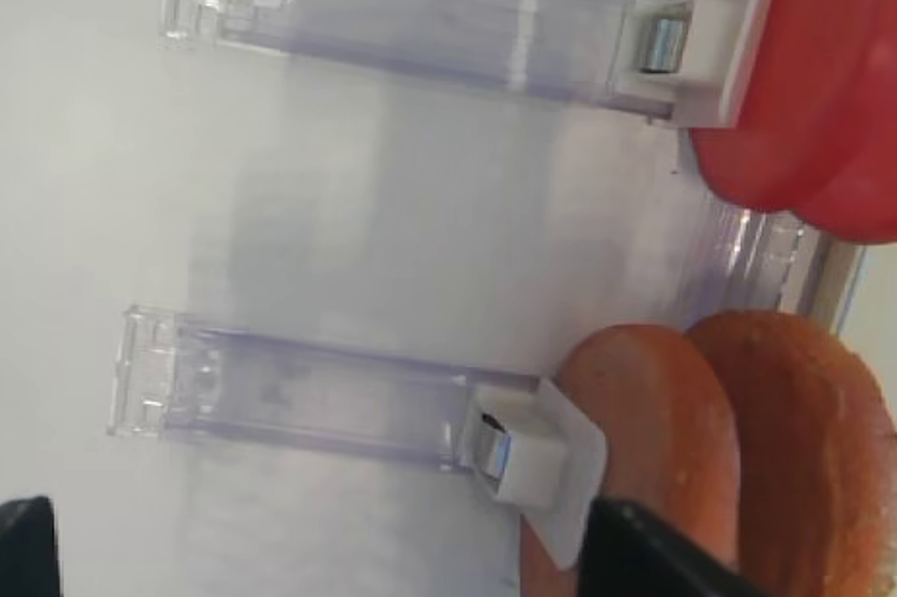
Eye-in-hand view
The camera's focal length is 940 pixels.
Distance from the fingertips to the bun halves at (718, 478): 118 millimetres.
